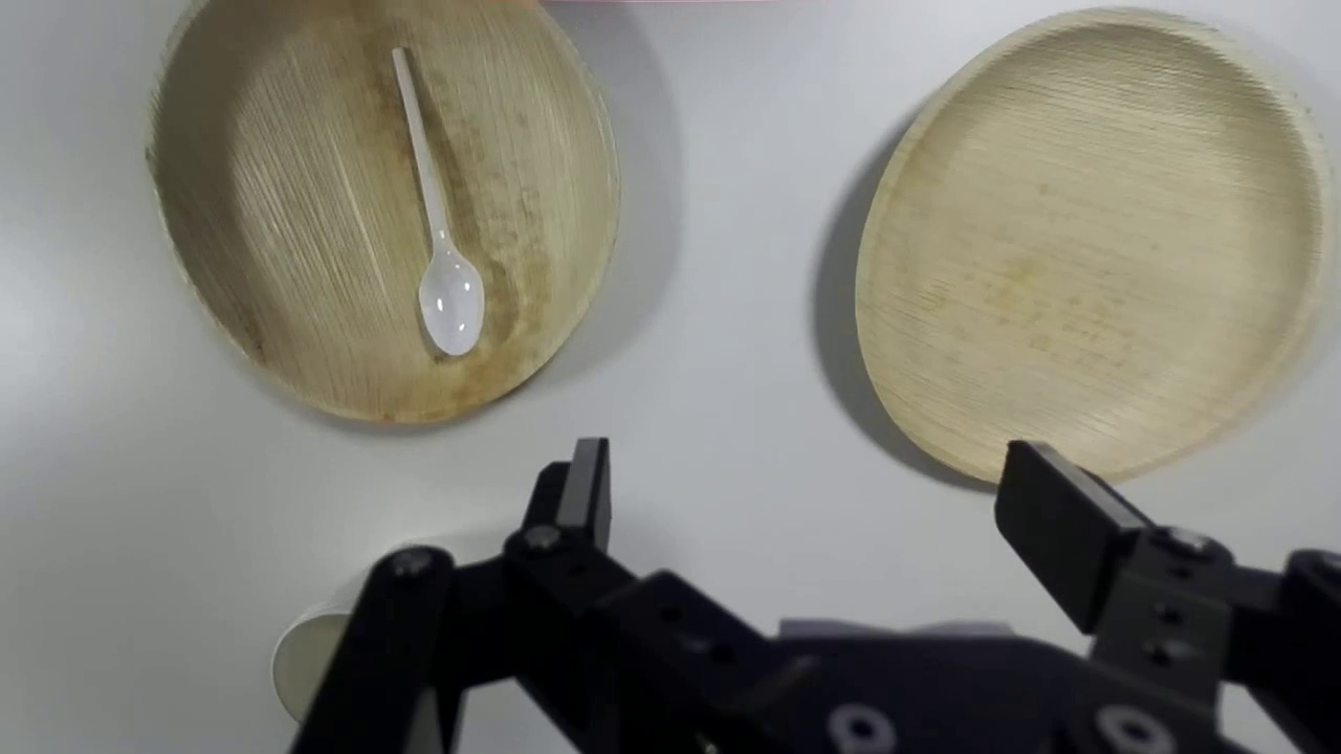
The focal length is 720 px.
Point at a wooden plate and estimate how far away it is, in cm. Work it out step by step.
Position in the image: (281, 163)
Edges: (162, 211), (617, 211)
Size in pixels = 617 − 162 = 455 px
Real size ≈ 24.4 cm
Distance = focal length × real size ÷ size in pixels = 720 × 24.4 ÷ 455 = 38.6 cm
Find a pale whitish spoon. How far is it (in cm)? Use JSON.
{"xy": [448, 286], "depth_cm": 39.3}
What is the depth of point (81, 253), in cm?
41.2
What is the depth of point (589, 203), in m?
0.384
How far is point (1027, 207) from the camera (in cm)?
38.6
